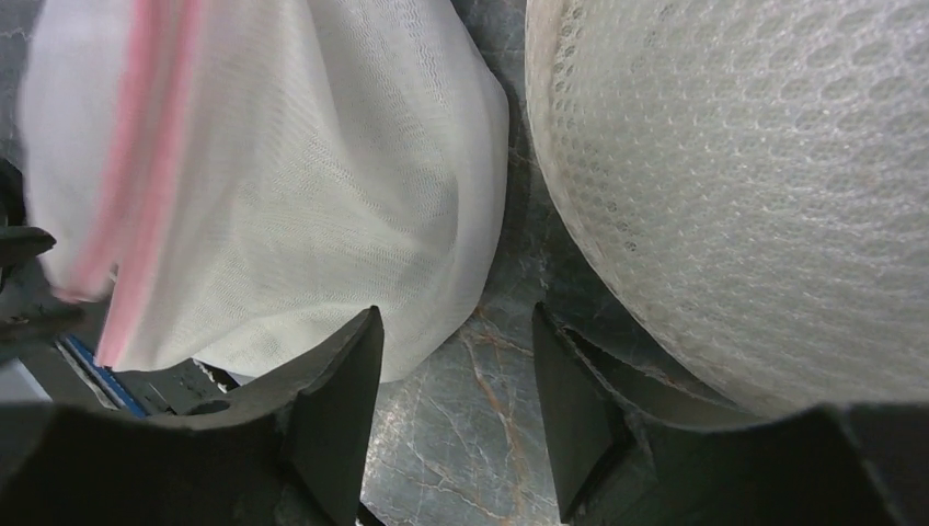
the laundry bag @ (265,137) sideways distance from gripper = 5.9 cm left
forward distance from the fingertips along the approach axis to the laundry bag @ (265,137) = 4.2 cm
